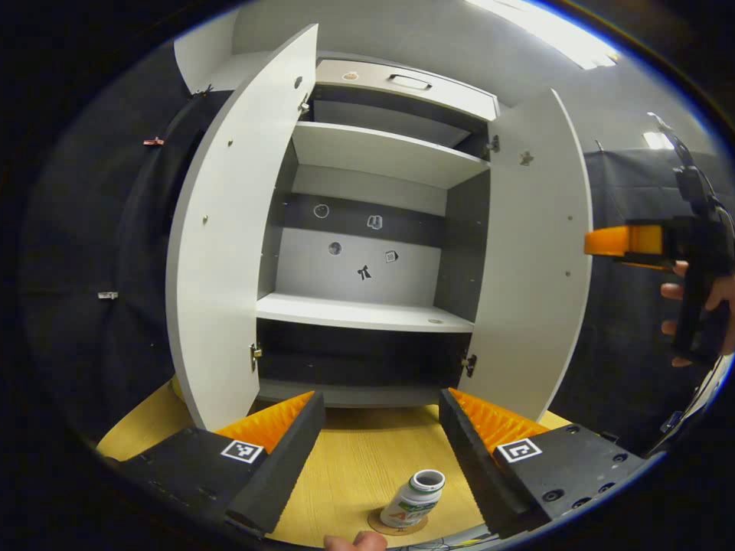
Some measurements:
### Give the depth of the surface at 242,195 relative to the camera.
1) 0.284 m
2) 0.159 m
1)

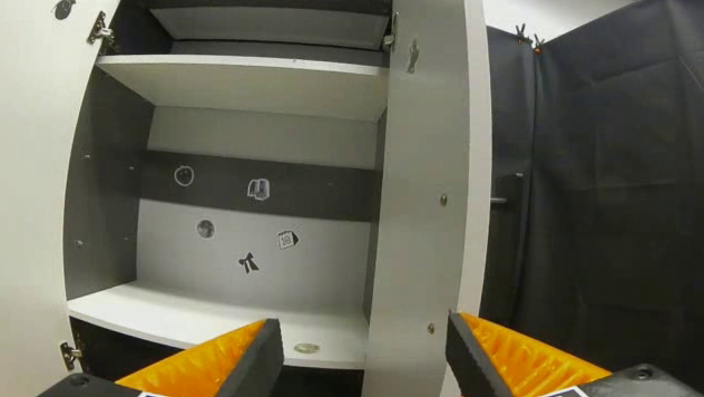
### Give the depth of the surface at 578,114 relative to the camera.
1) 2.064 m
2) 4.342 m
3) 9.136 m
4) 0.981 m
4)

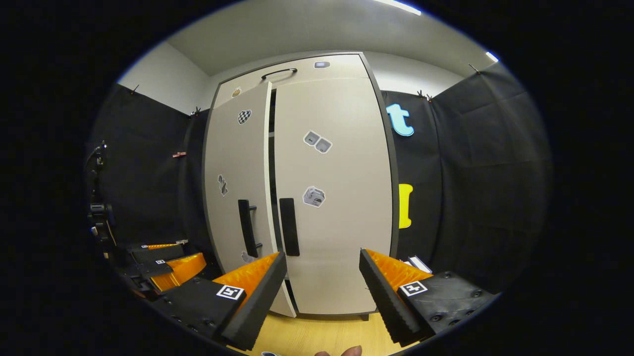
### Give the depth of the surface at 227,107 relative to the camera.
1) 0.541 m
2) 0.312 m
2)

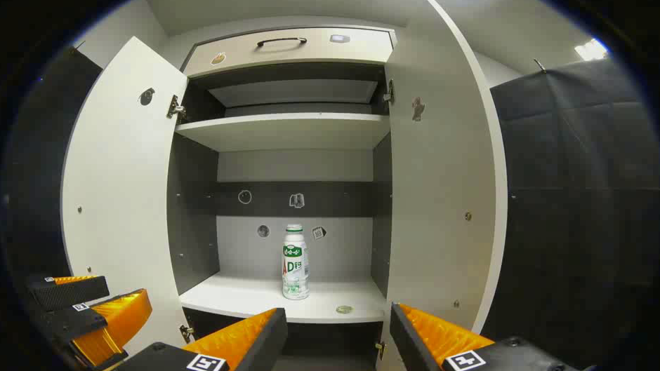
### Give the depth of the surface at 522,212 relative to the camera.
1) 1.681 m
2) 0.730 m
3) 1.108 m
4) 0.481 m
2)

